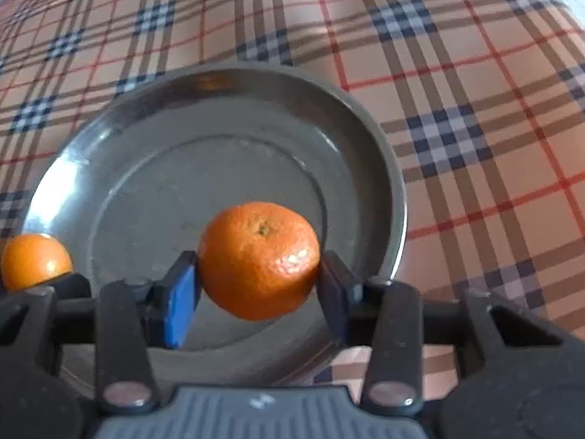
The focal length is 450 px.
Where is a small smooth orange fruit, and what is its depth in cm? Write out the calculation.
Pixel: (258, 257)
Edges: (198, 261), (319, 261)
Size in the image = 319 - 198 = 121 px
Real size ≈ 3.5 cm
Distance = focal length × real size / size in the image = 450 × 3.5 / 121 = 13.0 cm
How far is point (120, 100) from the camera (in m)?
0.282
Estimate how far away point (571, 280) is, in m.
0.160
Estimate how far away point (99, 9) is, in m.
0.426
